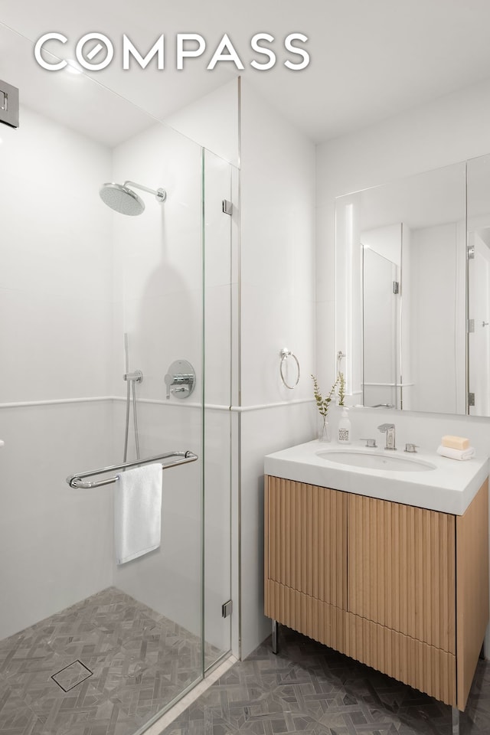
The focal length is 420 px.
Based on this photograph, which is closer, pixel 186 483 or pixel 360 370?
pixel 186 483

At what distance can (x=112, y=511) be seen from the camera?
1392mm

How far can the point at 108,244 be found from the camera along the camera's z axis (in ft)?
4.49

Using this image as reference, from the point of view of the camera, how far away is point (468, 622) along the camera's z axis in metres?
1.50

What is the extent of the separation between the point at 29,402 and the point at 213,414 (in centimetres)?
79

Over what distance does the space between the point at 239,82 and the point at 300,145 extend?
549 mm

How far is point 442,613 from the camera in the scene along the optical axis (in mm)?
1436

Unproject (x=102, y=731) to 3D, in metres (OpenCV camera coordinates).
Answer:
(-0.46, 1.16, 1.35)

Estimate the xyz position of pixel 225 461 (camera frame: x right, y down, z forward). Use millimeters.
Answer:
(-86, 415, 1866)

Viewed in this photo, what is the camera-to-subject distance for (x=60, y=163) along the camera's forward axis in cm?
125

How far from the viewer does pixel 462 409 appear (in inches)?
76.0

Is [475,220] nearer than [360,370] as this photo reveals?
Yes

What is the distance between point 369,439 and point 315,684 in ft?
3.54

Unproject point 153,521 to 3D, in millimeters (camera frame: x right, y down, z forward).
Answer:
(-328, 550, 1510)

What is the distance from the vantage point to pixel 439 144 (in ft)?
6.50

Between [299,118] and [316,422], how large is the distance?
5.32 feet

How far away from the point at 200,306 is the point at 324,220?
3.50 ft

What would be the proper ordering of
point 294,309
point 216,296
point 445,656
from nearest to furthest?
point 445,656, point 216,296, point 294,309

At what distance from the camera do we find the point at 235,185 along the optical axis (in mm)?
1867

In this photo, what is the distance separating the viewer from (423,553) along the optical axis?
1472mm

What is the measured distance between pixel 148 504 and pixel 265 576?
78 cm

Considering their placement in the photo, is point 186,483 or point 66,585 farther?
point 186,483

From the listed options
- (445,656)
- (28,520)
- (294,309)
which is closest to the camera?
(28,520)
